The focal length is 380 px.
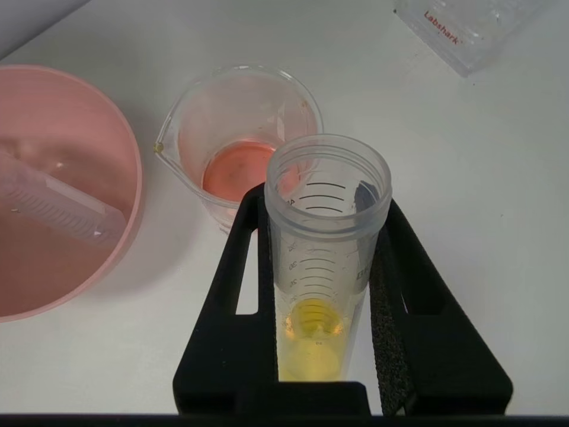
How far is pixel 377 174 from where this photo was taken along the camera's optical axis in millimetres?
112

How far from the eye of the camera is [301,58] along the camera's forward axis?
0.323 metres

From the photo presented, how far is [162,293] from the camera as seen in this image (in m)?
0.287

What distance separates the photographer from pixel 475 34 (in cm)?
33.7

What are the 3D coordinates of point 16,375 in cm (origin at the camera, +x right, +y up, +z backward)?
(-19.2, -11.6, -27.2)

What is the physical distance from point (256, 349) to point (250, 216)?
0.166 feet

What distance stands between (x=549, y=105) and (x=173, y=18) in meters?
0.335

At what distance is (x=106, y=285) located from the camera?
0.287 metres

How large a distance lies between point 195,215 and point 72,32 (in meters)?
0.188

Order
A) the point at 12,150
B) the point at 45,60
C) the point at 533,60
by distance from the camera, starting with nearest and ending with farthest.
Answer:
the point at 12,150 → the point at 45,60 → the point at 533,60

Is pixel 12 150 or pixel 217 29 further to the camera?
pixel 217 29

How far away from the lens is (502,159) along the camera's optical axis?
321mm

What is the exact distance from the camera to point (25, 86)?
235mm

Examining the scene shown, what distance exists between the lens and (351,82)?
32.3cm

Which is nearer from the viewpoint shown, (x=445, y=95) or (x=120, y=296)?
(x=120, y=296)

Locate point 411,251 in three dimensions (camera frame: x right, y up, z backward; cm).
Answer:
(3.1, -0.9, -9.5)

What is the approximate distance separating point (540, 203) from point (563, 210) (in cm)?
2.1
